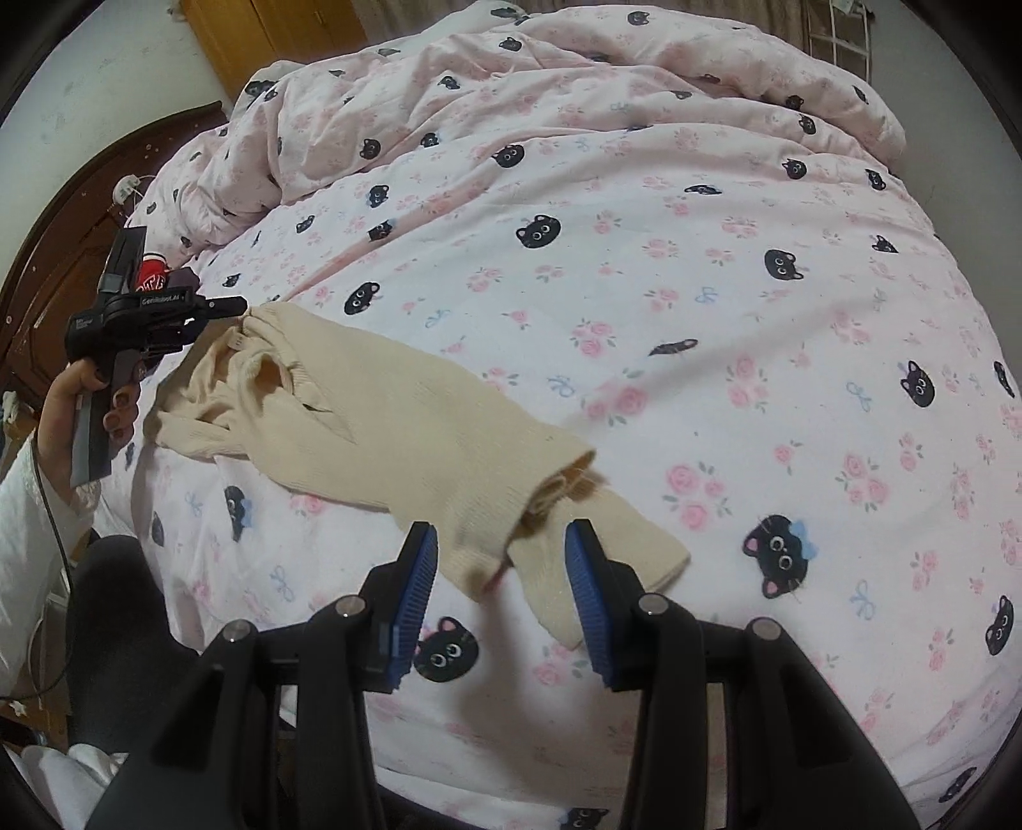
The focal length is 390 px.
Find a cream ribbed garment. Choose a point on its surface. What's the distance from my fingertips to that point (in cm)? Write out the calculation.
Where the fingertips would meet: pixel (505, 538), depth ≈ 12.9 cm
Cream ribbed garment: pixel (352, 416), depth ≈ 20.4 cm
Forward = object depth - fingertip depth = 20.4 - 12.9 = 7.5 cm
Right of the fingertips ≈ -8.2 cm
Down from the fingertips ≈ -4.4 cm
Distance = √(forward² + right² + down²) = √(7.5² + (-8.2)² + (-4.4)²) = 12.0 cm
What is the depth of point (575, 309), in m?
0.226
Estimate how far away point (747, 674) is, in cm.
5.6
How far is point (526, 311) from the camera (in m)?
0.234
